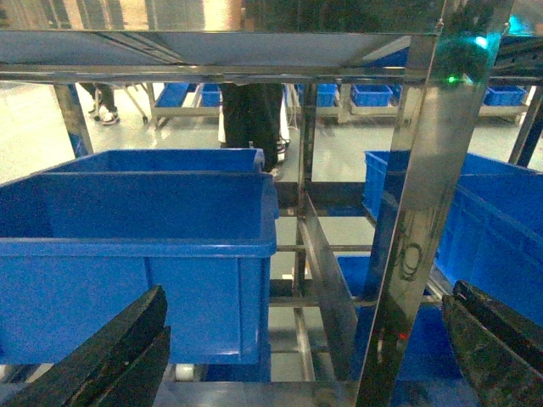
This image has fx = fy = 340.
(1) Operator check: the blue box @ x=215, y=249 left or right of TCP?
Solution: left
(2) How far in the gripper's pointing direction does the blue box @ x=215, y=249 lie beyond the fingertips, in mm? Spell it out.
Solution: two hundred seven millimetres
